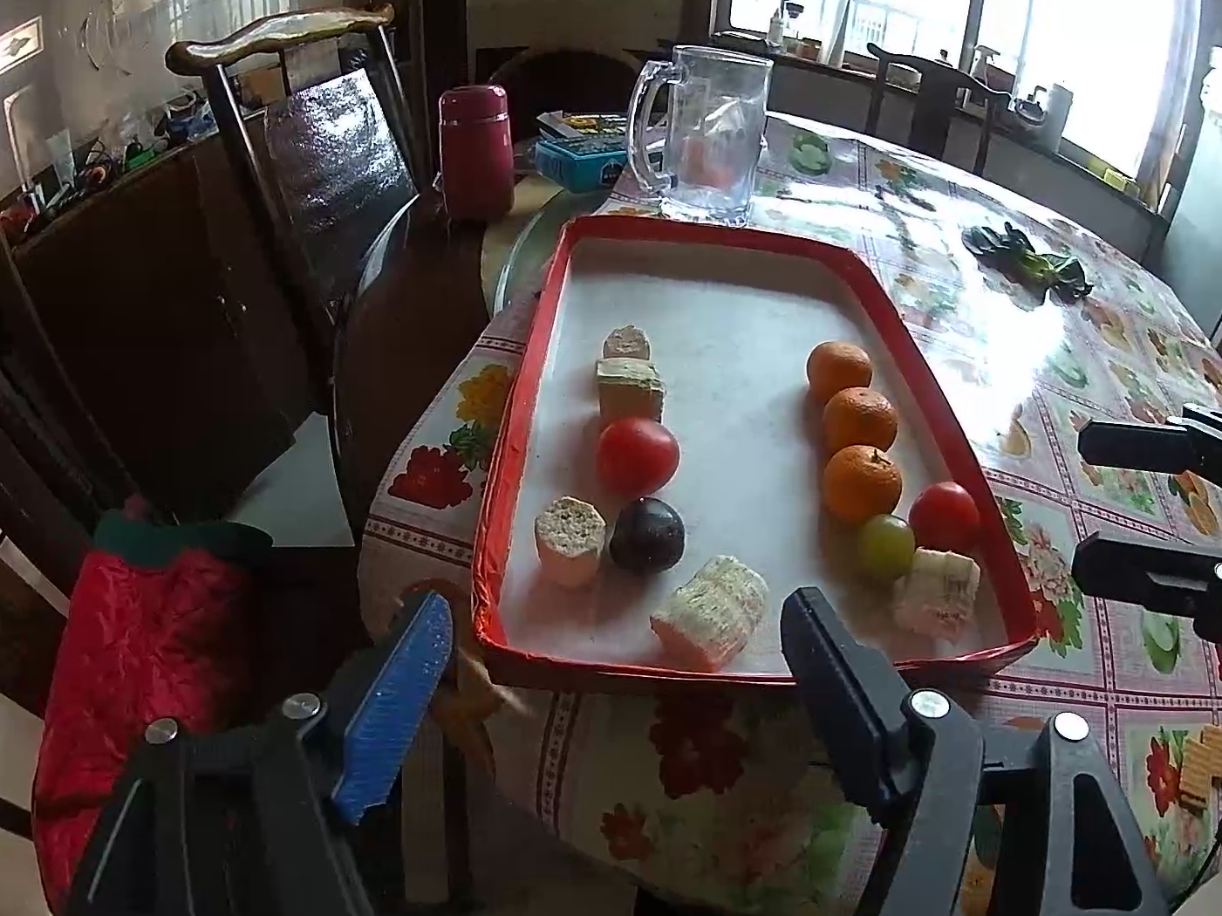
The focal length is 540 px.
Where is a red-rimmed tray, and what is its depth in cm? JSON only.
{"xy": [911, 368], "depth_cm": 26.8}
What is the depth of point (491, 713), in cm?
18.1
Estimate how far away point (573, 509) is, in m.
0.181
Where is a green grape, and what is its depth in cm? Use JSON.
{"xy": [885, 541], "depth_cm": 18.4}
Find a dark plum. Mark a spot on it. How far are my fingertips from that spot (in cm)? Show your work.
Where the fingertips would meet: pixel (613, 593), depth ≈ 13.1 cm
Dark plum: pixel (647, 535), depth ≈ 18.1 cm
Ahead = object depth - fingertip depth = 18.1 - 13.1 = 5.0 cm
Right of the fingertips ≈ 1.2 cm
Down from the fingertips ≈ -0.7 cm
Total distance = sqrt(ahead^2 + right^2 + down^2) = sqrt(5.0^2 + 1.2^2 + (-0.7)^2) = 5.2 cm
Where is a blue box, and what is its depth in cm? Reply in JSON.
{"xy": [580, 159], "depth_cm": 43.8}
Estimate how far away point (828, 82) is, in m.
1.266
